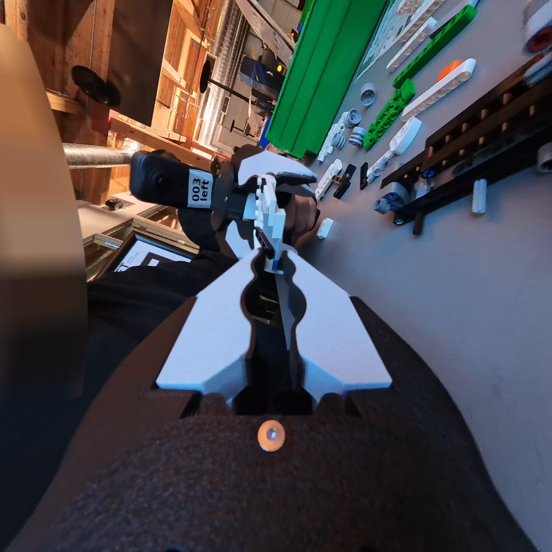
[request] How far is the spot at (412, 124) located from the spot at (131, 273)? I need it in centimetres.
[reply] About 44.6 centimetres
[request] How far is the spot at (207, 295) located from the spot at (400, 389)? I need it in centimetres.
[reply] About 7.4 centimetres
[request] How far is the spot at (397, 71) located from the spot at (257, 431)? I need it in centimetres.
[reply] About 33.9 centimetres
